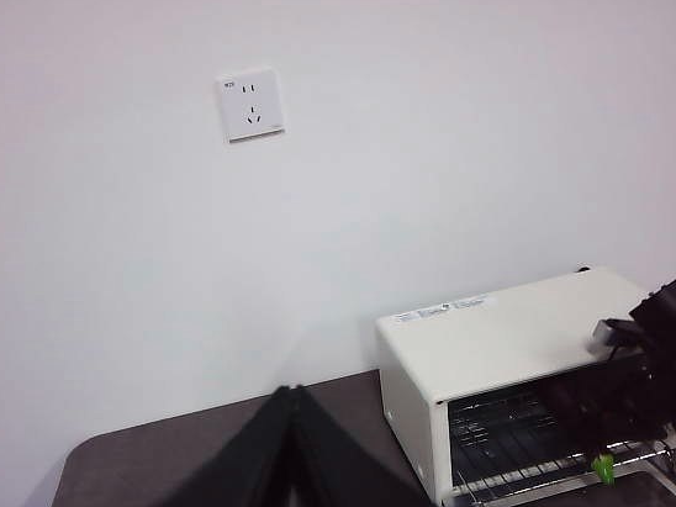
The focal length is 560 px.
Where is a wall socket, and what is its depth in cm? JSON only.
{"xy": [251, 105], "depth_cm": 83.1}
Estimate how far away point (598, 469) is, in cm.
70.2
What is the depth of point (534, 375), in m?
0.640
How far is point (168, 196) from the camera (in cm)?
86.5
